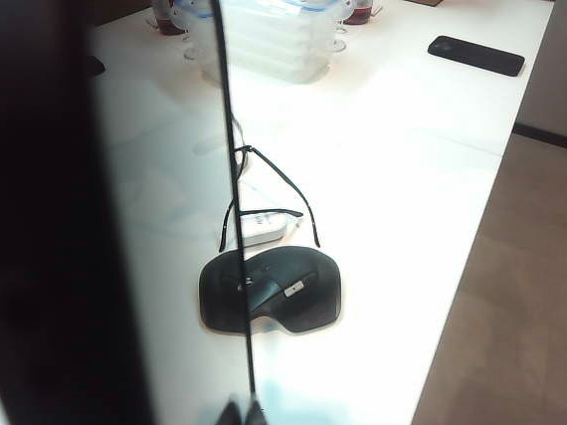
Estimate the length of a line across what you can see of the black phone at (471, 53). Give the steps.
True size ≈ 16.5 cm
Edge pixels: (431, 43), (520, 67)
Apparent size = √((520 − 431)² + (67 − 43)²) = 92 px
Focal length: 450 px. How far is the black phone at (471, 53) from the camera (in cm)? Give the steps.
Depth = focal length × true size / apparent size = 450 × 16.5 / 92 = 80.7 cm
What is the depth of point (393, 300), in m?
0.42
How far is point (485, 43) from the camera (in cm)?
91.7
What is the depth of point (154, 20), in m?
0.87
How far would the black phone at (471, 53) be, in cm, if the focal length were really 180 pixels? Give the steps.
Depth = focal length × true size / apparent size = 180 × 16.5 / 92 = 32.3 cm
